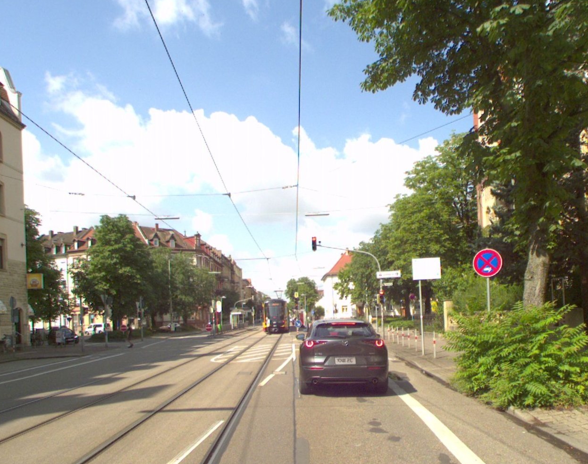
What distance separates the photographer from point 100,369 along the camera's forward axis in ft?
54.2

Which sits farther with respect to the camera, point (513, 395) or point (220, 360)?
point (220, 360)

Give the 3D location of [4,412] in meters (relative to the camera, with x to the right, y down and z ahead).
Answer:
(-5.32, 3.29, 8.24)

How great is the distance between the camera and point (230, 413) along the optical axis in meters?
7.08

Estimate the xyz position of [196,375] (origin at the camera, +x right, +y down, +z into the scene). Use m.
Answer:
(-2.70, 3.95, 12.41)

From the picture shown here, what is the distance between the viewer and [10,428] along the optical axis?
22.0 feet

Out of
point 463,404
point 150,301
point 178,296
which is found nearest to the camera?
point 463,404

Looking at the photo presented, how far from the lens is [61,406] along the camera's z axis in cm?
851

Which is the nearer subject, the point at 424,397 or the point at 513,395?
the point at 513,395

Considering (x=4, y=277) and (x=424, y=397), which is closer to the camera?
(x=424, y=397)

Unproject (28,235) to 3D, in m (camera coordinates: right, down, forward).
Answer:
(-21.90, 0.53, 39.49)

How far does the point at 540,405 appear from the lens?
6.71 metres

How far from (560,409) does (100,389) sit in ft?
31.7

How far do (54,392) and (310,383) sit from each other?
6.38 metres

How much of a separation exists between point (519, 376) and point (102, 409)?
287 inches

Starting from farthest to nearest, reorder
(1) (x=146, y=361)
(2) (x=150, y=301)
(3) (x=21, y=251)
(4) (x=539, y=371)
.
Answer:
1. (2) (x=150, y=301)
2. (3) (x=21, y=251)
3. (1) (x=146, y=361)
4. (4) (x=539, y=371)

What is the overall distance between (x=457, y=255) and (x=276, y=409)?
30.7m

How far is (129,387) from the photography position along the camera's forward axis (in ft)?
34.9

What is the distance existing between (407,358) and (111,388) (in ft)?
32.4

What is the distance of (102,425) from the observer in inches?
260

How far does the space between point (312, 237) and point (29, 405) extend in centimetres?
2104

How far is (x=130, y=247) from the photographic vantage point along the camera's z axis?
4927cm

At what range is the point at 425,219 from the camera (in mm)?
33884
